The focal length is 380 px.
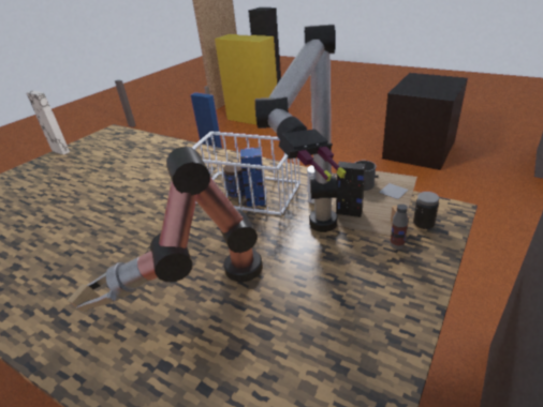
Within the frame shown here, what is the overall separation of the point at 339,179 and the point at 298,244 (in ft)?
0.833

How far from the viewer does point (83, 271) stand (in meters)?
1.197

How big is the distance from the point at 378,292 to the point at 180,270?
0.520 m

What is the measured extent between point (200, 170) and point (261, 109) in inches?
8.26

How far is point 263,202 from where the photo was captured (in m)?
1.409

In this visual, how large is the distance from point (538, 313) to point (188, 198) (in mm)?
873

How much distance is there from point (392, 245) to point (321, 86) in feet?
1.718

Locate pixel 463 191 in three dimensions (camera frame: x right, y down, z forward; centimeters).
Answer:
(135.1, -8.8, 260.2)

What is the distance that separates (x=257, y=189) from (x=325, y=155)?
1.827ft

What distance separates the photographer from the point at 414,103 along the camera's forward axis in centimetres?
270.9

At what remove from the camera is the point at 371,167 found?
4.766 feet

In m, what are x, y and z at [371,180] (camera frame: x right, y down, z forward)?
(0.380, -0.088, 1.418)

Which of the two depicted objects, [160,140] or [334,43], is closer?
[334,43]

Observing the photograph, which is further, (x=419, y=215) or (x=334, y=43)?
(x=419, y=215)

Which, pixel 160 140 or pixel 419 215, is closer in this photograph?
pixel 419 215

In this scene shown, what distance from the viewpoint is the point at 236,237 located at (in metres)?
1.009

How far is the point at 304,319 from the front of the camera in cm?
96.3

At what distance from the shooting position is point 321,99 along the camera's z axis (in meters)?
1.059

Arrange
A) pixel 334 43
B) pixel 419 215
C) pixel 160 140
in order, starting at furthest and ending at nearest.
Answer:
pixel 160 140 > pixel 419 215 > pixel 334 43

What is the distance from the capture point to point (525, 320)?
0.992 m

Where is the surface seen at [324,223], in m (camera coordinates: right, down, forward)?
(0.174, 0.064, 1.230)

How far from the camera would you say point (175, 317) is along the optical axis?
39.80 inches

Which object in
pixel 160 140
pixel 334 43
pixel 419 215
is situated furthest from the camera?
pixel 160 140
